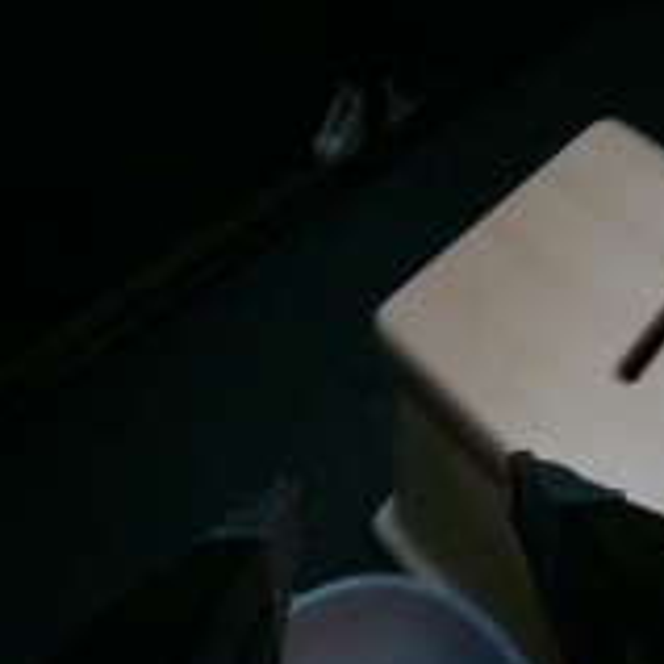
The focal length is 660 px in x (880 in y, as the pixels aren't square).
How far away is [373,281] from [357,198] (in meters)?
0.07

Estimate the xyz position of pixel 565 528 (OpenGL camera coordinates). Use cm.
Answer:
(4.1, -2.6, -10.9)

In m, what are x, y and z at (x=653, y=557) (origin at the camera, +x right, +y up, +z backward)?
(0.046, -0.024, -0.088)

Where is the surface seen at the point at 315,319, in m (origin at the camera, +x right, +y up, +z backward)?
(-0.011, 0.006, -0.453)

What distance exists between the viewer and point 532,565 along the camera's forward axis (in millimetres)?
130

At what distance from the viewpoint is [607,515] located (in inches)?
4.10

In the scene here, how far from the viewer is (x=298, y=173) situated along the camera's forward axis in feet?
1.69

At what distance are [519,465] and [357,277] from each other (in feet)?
1.12

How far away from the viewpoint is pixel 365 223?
1.652 feet

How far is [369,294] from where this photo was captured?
1.520ft

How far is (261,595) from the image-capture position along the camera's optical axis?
0.362 ft

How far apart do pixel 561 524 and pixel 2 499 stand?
14.48 inches

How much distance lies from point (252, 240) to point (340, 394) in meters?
0.13

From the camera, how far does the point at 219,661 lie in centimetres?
8.8

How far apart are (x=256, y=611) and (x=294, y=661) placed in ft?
0.58

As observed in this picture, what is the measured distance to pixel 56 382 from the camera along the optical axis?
43.0 cm

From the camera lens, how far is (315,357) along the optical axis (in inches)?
17.11
